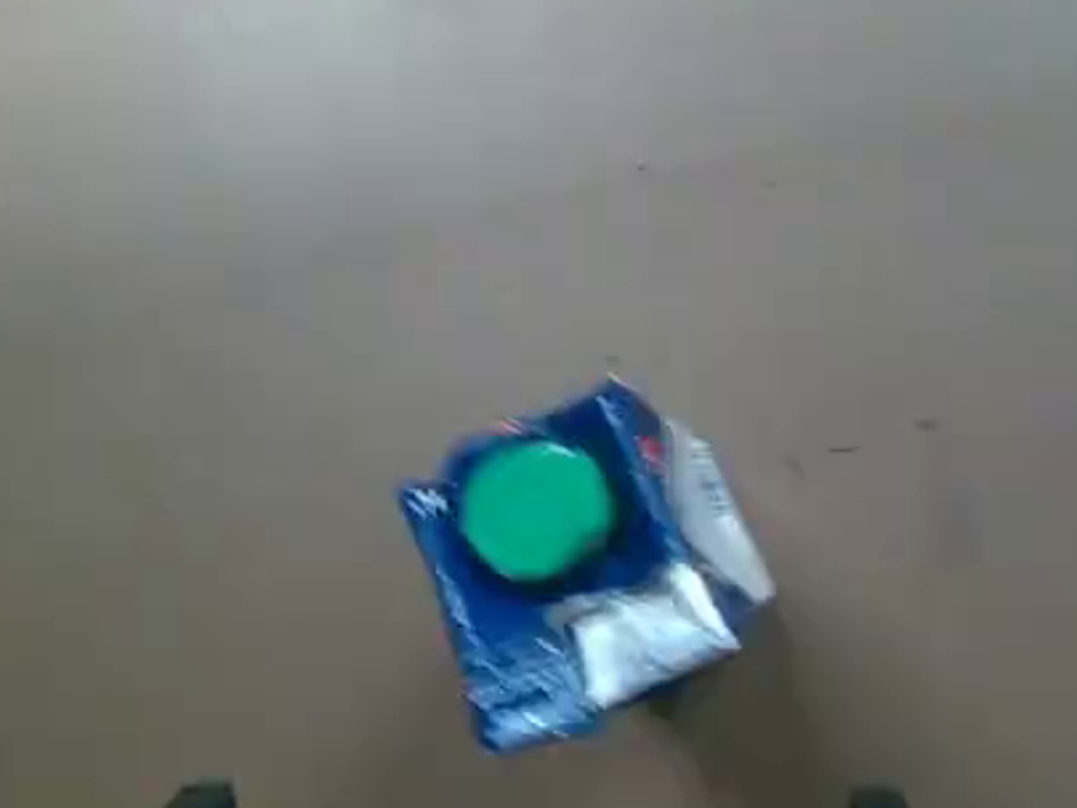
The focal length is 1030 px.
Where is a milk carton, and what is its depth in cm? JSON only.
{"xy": [567, 556], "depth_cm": 24.2}
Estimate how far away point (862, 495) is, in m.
0.42
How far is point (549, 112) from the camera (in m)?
0.46
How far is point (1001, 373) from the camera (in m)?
0.42
